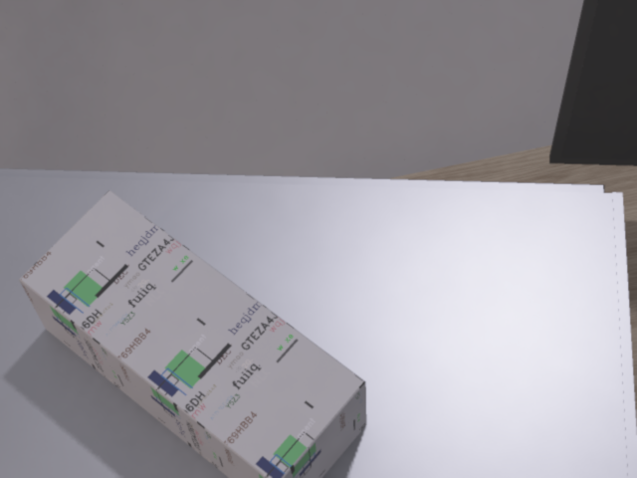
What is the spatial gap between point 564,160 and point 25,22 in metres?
1.562

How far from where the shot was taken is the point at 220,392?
760 mm

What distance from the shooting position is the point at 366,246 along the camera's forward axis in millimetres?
883

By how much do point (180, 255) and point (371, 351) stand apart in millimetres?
139

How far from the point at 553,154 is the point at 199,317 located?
49.6 cm

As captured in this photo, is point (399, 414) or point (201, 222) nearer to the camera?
point (399, 414)

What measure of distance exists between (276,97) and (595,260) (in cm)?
157.8

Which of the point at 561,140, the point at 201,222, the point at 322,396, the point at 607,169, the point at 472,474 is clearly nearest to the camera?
the point at 322,396

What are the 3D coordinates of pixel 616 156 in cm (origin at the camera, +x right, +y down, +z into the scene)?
(26.1, -7.2, 117.3)

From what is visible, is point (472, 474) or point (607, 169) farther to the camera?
point (607, 169)

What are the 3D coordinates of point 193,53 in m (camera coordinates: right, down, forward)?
(-0.229, -0.340, 2.457)

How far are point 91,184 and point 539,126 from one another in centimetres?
155.0

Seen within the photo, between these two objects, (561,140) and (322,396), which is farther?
(561,140)

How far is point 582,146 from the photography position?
1.162 metres

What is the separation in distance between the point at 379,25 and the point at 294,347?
5.785 feet

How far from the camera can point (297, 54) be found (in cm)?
244.7

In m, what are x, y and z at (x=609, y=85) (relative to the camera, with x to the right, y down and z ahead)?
(0.234, -0.124, 1.077)

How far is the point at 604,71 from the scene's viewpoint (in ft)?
3.480

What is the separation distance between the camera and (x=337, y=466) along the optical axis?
2.670ft

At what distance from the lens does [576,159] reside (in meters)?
1.183

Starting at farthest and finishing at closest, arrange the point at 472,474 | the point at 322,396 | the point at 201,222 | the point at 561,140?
the point at 561,140, the point at 201,222, the point at 472,474, the point at 322,396

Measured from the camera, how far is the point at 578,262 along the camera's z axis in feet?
2.859

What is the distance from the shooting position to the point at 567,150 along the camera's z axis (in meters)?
1.169
